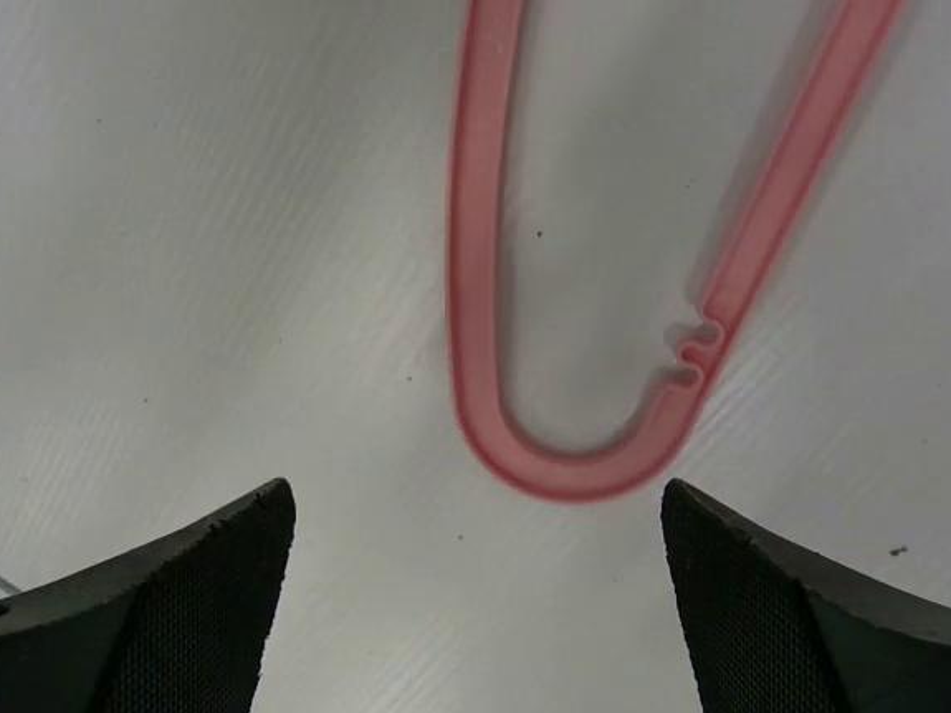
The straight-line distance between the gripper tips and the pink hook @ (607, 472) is 8 cm.
